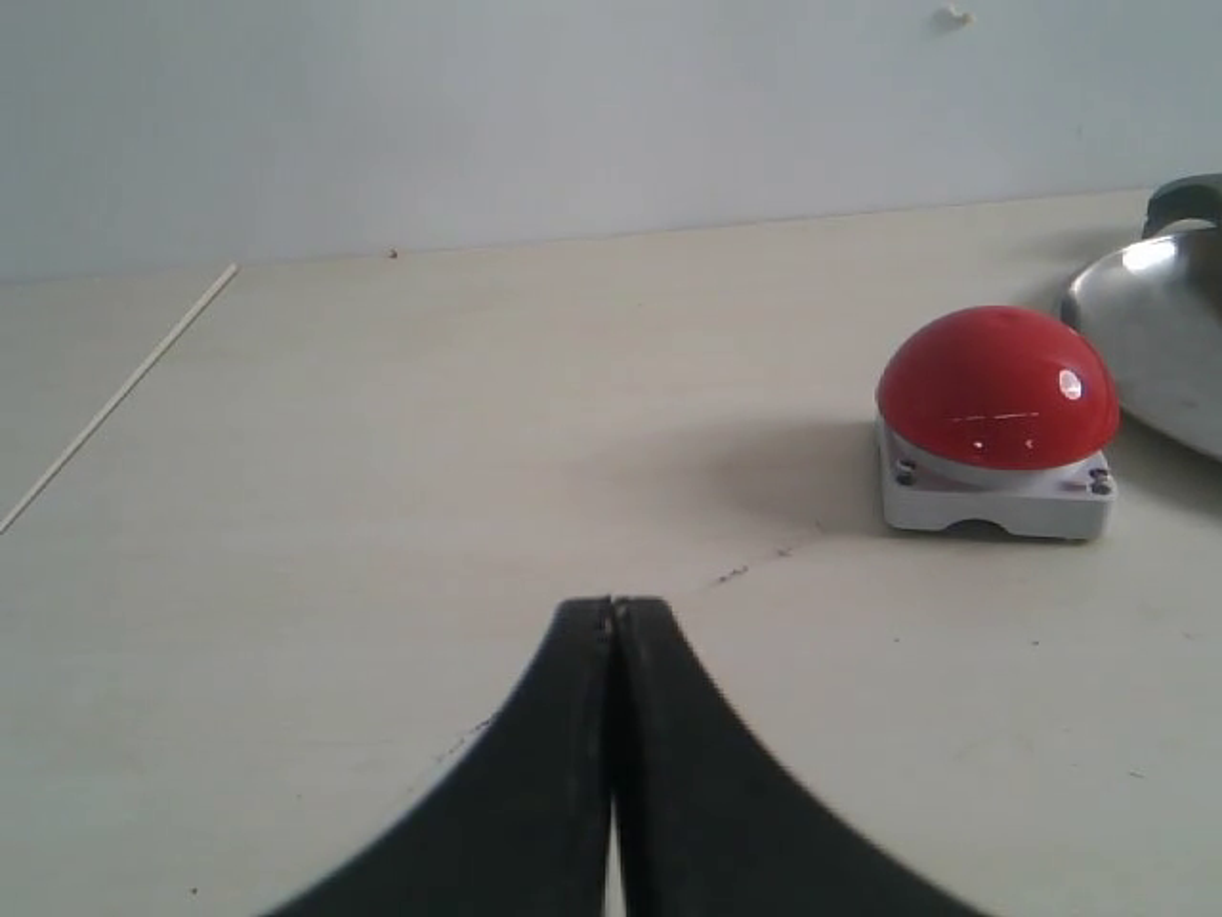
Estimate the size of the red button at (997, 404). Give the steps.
Real size ≈ 8.6 cm
Edge pixels: (991, 524), (1002, 306)
Size in the image = √((1002 − 991)² + (524 − 306)²) = 218 px
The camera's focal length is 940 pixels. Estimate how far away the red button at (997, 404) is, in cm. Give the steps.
Distance from the camera = focal length × real size / size in the image = 940 × 8.6 / 218 = 37.1 cm
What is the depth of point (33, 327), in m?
0.68
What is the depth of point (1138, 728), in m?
0.30
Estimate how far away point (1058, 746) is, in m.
0.30
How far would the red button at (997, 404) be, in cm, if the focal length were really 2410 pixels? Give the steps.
Distance from the camera = focal length × real size / size in the image = 2410 × 8.6 / 218 = 95.1 cm
